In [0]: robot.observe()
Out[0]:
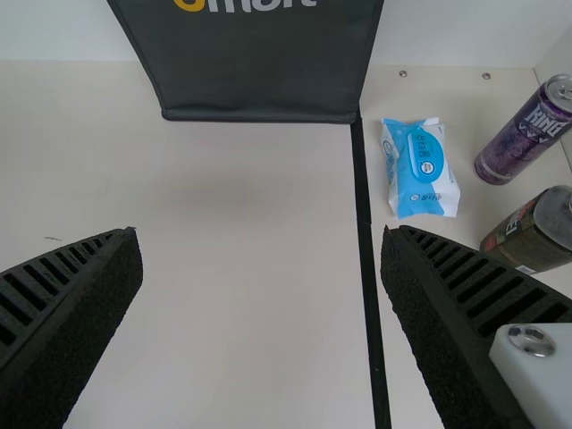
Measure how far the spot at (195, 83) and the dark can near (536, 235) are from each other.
It comes to 444 mm.
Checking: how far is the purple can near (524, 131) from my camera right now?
I'd say 407 mm.
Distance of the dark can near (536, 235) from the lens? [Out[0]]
Roughly 344 mm from the viewpoint.
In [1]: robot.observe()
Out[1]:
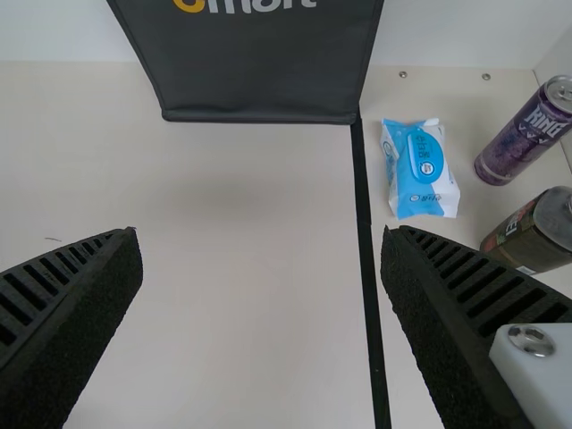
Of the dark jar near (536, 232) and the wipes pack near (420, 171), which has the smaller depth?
The dark jar, I think.
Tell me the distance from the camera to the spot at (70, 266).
Close to 90 mm.
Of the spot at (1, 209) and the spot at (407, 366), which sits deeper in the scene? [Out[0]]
The spot at (1, 209) is more distant.
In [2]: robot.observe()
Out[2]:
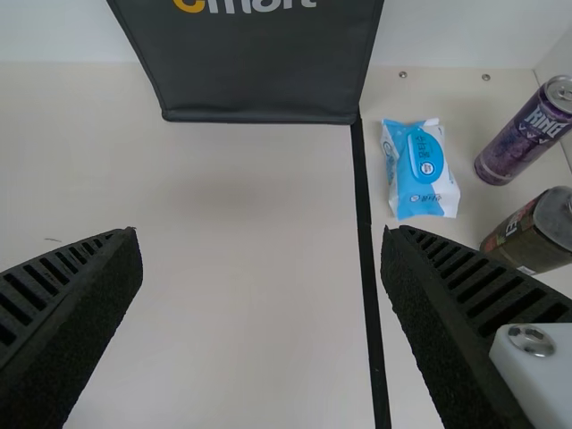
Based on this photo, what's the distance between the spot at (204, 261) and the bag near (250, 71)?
Estimated: 253 mm.
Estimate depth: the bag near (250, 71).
About 457 mm.
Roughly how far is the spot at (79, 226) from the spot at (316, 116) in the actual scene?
It comes to 368 mm.
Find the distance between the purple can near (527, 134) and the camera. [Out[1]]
406 mm from the camera.
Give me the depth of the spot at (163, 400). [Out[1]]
Depth: 382 mm.
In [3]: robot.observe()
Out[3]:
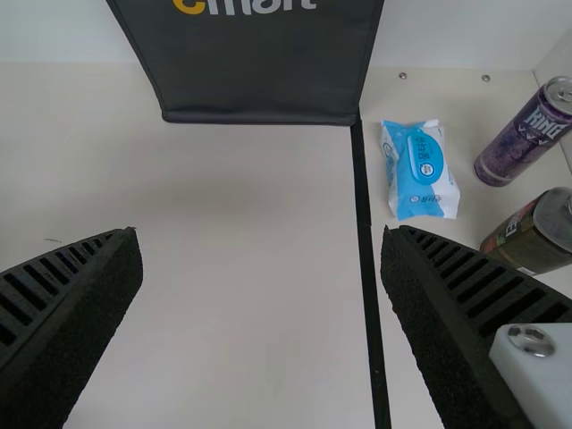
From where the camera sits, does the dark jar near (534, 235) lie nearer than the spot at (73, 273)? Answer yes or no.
no
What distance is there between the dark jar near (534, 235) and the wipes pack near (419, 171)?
Roughly 146 mm.
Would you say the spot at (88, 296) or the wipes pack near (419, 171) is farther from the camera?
Farther: the wipes pack near (419, 171)
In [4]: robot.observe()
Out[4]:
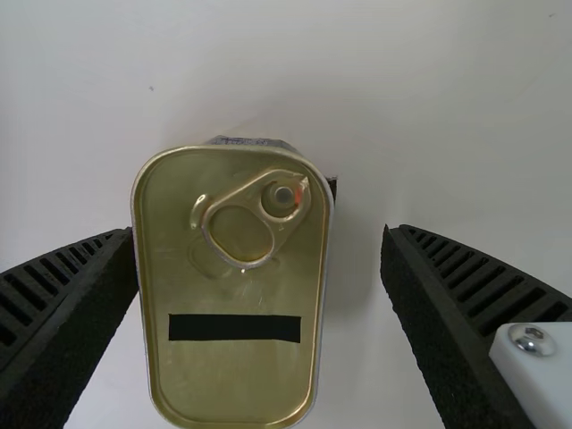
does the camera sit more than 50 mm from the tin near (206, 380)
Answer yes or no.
yes
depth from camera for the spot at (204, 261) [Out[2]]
The depth is 449 mm.
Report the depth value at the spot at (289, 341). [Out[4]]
Depth: 115 mm.
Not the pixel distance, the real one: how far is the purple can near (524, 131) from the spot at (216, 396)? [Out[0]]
Looks like 464 mm.
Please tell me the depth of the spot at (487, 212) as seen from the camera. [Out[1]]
483 mm from the camera.
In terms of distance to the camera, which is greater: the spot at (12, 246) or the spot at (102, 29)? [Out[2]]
The spot at (102, 29), it's more distant.
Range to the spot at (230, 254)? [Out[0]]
I'd estimate 452 mm.
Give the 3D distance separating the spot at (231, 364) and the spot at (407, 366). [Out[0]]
I'd say 202 mm.
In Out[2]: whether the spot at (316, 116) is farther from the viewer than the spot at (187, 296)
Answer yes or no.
yes
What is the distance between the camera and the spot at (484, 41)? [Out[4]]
Approximately 130 mm.
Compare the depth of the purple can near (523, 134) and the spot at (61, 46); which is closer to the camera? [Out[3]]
The purple can near (523, 134) is nearer.
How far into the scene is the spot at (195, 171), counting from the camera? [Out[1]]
I'd estimate 503 mm.
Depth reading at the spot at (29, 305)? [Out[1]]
75 mm.
